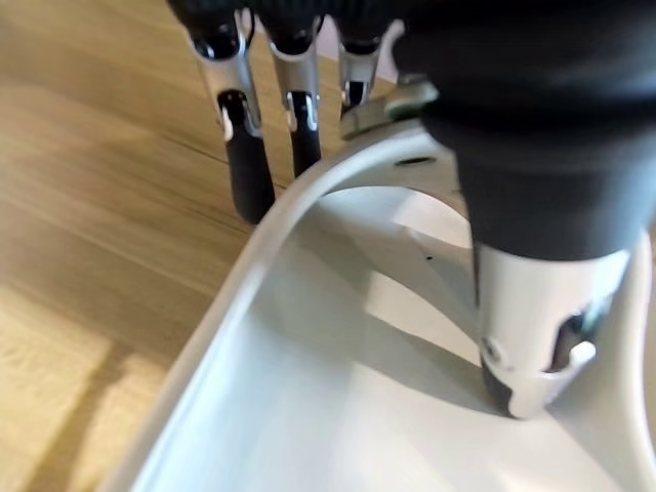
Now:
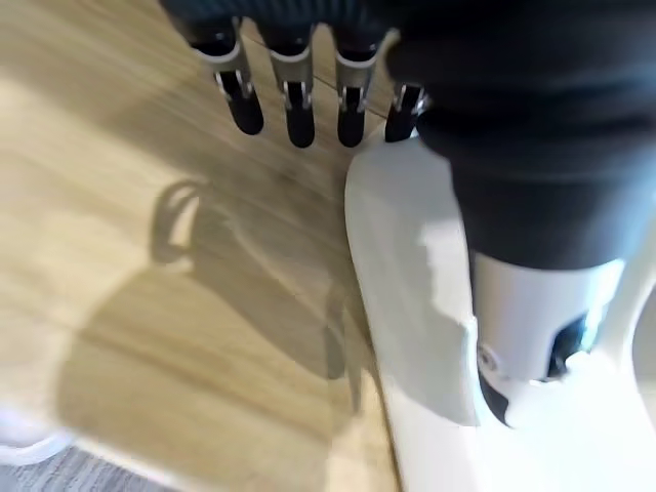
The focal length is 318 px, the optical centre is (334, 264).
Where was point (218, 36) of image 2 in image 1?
on the gripper
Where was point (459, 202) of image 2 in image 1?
on the gripper
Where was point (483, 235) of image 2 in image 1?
on the gripper
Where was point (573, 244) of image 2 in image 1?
on the gripper
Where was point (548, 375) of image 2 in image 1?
on the gripper
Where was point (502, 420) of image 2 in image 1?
on the gripper
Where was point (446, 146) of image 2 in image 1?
on the gripper
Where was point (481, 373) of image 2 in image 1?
on the gripper
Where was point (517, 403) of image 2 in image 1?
on the gripper
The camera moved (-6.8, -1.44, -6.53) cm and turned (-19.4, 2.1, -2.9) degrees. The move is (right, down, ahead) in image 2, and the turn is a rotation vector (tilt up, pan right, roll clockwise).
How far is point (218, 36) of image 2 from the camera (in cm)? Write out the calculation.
Same point in image 1: it moves with the camera, so can't triangulate
Depth: about 8.8 cm
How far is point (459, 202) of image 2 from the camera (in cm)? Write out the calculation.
Same point in image 1: it moves with the camera, so can't triangulate
Depth: about 7.1 cm
